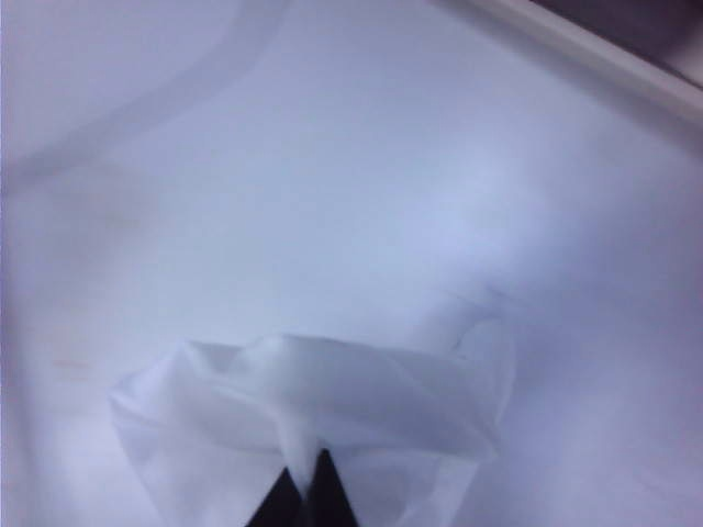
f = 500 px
1. Tell me the distance between the camera and the pale table near (331, 165).
~218 millimeters.
2. Give the 3D distance separating the point at (122, 192) and the pale table near (331, 165).
~104 millimeters.
3. Distance from camera to the point at (23, 193) minus distance to the point at (656, 407): what is it?
~67 millimeters.
4. Please give distance of the point at (673, 242) from the point at (577, 334).
~49 millimeters.
